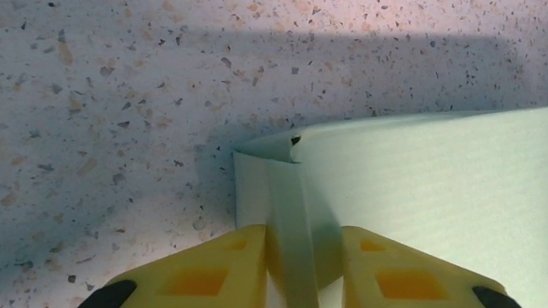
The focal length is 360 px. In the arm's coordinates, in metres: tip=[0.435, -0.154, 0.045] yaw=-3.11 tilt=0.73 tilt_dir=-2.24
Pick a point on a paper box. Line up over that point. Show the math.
Paper box: at (447, 179)
Spot straight below the gripper: (303, 246)
Offset right in the image ≈ 0.046 m
Offset up in the image ≈ 0.015 m
Image right, in the arm's axes = (cos(yaw), sin(yaw)) = (cos(-3.11), sin(-3.11)) = (-1.000, -0.032)
Image up, in the arm's axes = (-sin(yaw), cos(yaw)) = (0.032, -1.000)
Move = offset right × image right + offset up × image up = 0.046 × (-1.000, -0.032) + 0.015 × (0.032, -1.000) = (-0.046, -0.016) m
Target = tip + move = (0.435, -0.154) + (-0.046, -0.016) = (0.389, -0.170) m
Distance to move = √((-0.046)² + (-0.016)²) = 0.049 m
Lined up already (within 0.02 m)? 0.049 ≥ 0.02, so no
